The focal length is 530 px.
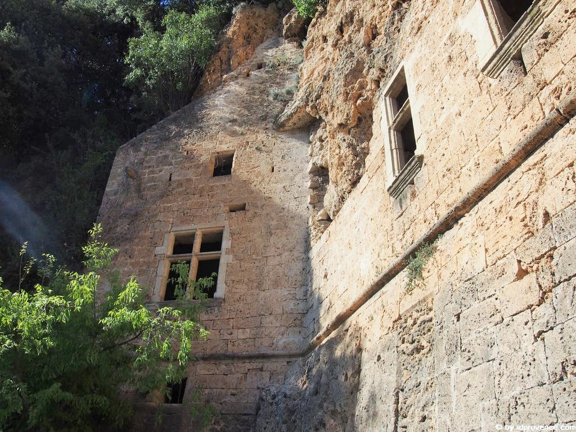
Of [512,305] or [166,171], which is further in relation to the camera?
[166,171]

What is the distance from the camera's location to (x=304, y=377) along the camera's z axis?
564 cm

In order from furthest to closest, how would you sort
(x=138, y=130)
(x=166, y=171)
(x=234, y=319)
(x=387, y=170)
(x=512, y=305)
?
(x=138, y=130) → (x=166, y=171) → (x=234, y=319) → (x=387, y=170) → (x=512, y=305)

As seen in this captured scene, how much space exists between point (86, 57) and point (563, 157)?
12775 millimetres

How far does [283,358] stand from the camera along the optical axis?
21.4 feet

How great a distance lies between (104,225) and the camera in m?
8.73

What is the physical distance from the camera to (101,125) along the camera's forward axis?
11539 mm

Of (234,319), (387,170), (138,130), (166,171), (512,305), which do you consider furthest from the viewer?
(138,130)

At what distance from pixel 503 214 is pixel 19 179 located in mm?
9993

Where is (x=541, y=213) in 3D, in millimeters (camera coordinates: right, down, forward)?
(1471, -15, 3043)

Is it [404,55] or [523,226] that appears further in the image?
[404,55]

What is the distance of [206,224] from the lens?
8.16 m

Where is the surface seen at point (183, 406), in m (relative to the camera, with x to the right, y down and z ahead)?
(-1.27, 2.31, 6.38)

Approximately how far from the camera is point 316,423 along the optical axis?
15.8 ft

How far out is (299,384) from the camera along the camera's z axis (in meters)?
5.64

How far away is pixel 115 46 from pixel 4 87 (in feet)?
11.3

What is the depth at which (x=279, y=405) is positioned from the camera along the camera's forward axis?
5.71m

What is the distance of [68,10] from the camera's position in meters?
13.1

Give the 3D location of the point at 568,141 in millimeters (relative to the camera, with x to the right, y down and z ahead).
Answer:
(1592, -423, 2982)

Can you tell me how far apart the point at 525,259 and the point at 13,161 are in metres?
11.0

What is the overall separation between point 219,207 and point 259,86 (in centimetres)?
298

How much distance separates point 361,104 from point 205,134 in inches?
158

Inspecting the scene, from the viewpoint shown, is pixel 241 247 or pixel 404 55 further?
pixel 241 247
